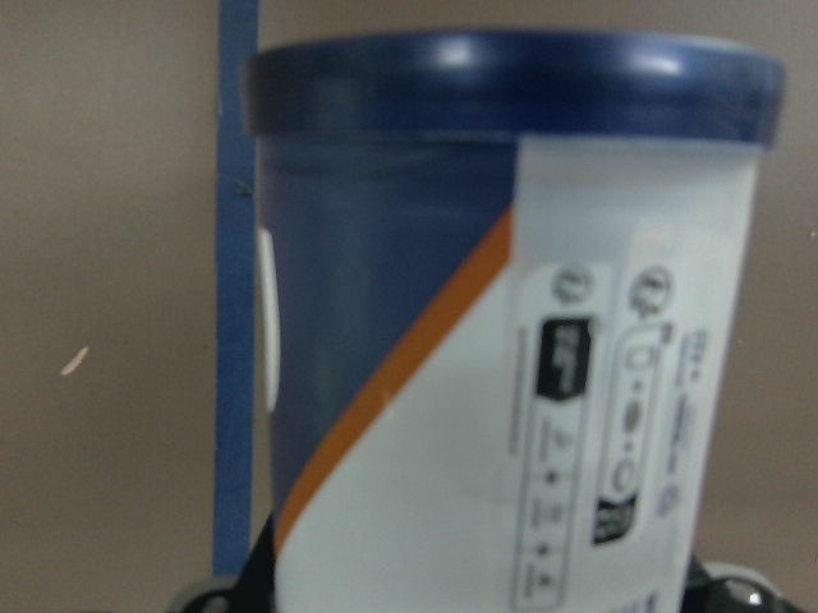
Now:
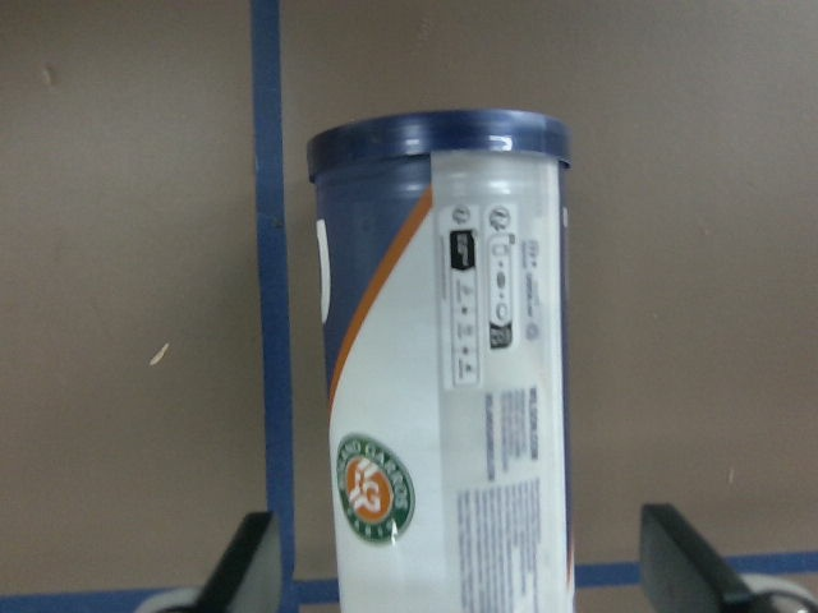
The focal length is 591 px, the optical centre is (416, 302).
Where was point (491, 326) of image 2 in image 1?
moved
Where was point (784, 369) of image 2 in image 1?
out of view
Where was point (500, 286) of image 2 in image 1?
moved
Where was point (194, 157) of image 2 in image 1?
[133, 92]
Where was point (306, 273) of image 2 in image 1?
hidden
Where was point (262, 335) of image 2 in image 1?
[217, 342]
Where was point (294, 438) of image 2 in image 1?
[254, 483]
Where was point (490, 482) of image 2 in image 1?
out of view
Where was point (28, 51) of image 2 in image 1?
out of view
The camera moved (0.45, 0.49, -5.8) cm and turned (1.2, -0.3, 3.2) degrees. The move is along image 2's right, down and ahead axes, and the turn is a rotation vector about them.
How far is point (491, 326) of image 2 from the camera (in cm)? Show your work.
Same point in image 1: it moved, so can't triangulate
Estimated depth ≈ 13.9 cm
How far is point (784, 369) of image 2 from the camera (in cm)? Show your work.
Same point in image 1: out of view, so can't triangulate
Estimated depth ≈ 23.2 cm
